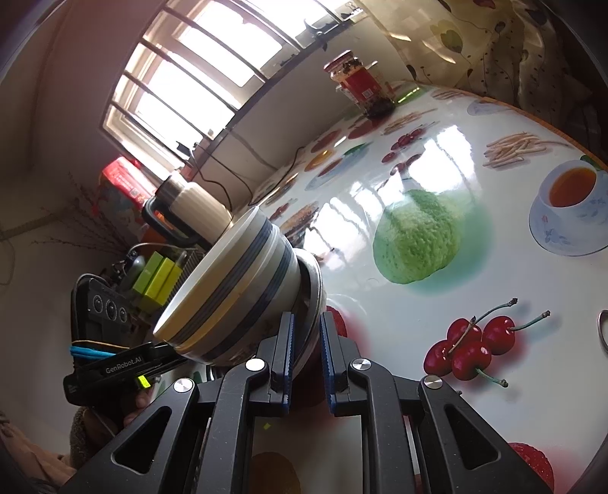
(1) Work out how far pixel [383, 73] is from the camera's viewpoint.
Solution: 44.4 centimetres
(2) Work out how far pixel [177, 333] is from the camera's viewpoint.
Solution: 10.2 centimetres
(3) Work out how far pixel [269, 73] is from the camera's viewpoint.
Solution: 51.6 centimetres
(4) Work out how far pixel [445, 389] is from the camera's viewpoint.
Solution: 5.9 centimetres
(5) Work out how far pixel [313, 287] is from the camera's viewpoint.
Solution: 13.2 centimetres
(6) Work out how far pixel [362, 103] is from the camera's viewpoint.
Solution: 33.8 centimetres
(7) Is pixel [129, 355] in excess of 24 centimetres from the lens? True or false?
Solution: False
